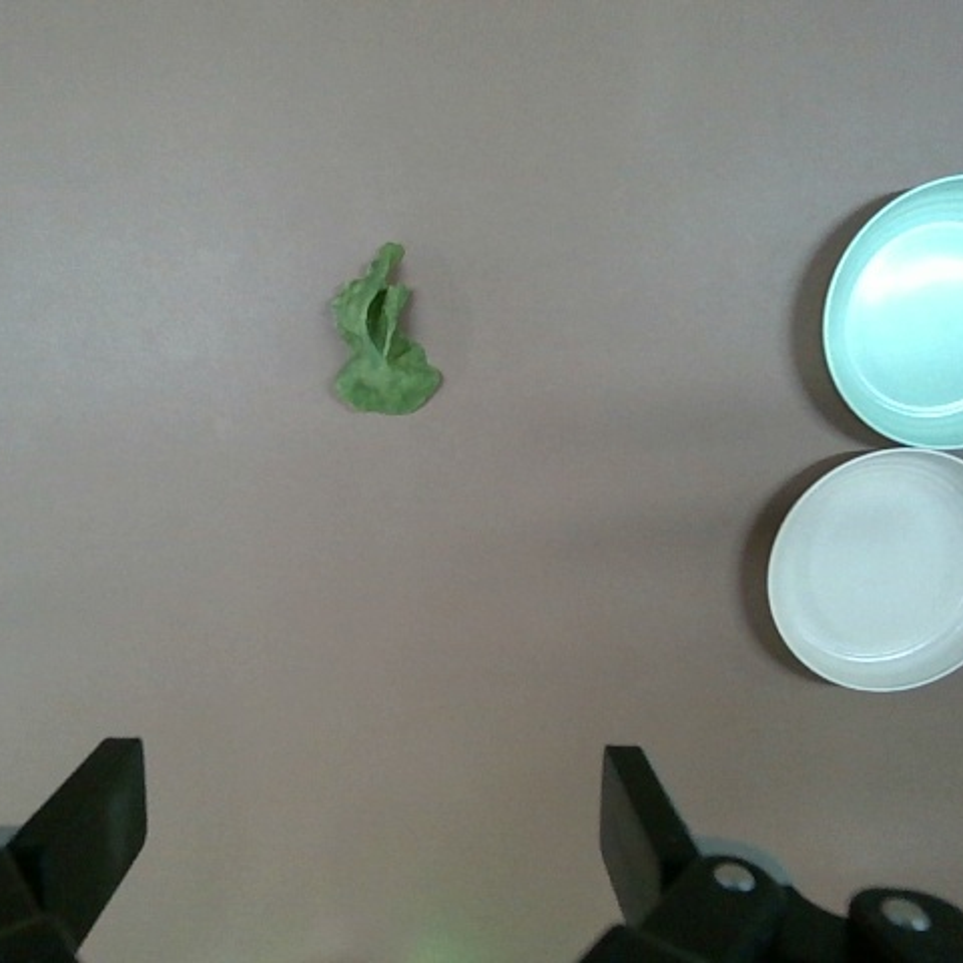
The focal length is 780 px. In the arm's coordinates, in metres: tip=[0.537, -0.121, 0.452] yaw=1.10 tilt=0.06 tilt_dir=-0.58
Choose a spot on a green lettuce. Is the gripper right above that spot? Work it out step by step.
Green lettuce: pixel (388, 376)
Where the gripper would land: (414, 484)
Offset right in the image ≈ -0.018 m
Offset up in the image ≈ 0.085 m
Image right, in the arm's axes = (cos(yaw), sin(yaw)) = (cos(1.10), sin(1.10)) = (0.454, 0.891)
Image up, in the arm's axes = (-sin(yaw), cos(yaw)) = (-0.891, 0.454)
Move = offset right * image right + offset up * image up = -0.018 * (0.454, 0.891) + 0.085 * (-0.891, 0.454) = (-0.084, 0.023) m
Target = tip + move = (0.537, -0.121) + (-0.084, 0.023) = (0.453, -0.098) m
Distance to move = sqrt((-0.084)^2 + 0.023^2) = 0.087 m
Lined up (within 0.02 m)? 0.087 >= 0.02, so no
